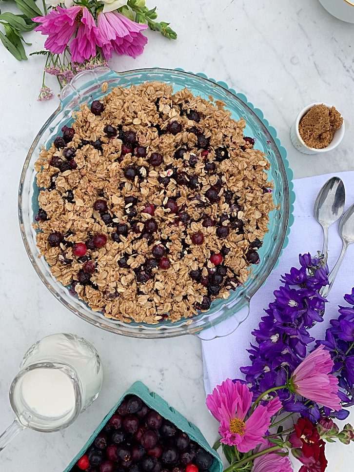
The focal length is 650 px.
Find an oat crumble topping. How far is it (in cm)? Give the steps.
Position in the image: (151, 203)
Edge pixels: (81, 296), (224, 105)
Size in the image = √((224 − 81)² + (296 − 105)²) = 239 px
True size ≈ 21.3 cm
Depth = focal length × true size ÷ size in the image = 650 × 21.3 ÷ 239 = 57.9 cm
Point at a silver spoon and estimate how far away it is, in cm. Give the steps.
Position in the image: (329, 206)
Edge pixels: (322, 253), (335, 177)
Size in the image = √((335 − 322)² + (253 − 177)²) = 77 px
True size ≈ 7.6 cm
Depth = focal length × true size ÷ size in the image = 650 × 7.6 ÷ 77 = 64.2 cm
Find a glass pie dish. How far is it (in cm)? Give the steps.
Position in the image: (278, 217)
Edge pixels: (71, 83), (248, 309)
Size in the image = √((248 − 71)² + (309 − 83)²) = 287 px
True size ≈ 26.7 cm
Depth = focal length × true size ÷ size in the image = 650 × 26.7 ÷ 287 = 60.5 cm
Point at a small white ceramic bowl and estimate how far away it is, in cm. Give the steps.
Position in the image: (300, 141)
Edge pixels: (290, 130), (342, 139)
Size in the image = √((342 − 290)² + (139 − 130)²) = 53 px
True size ≈ 5.1 cm
Depth = focal length × true size ÷ size in the image = 650 × 5.1 ÷ 53 = 62.5 cm
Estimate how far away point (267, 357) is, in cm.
61.0
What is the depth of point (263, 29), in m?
0.665
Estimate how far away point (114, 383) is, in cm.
65.9
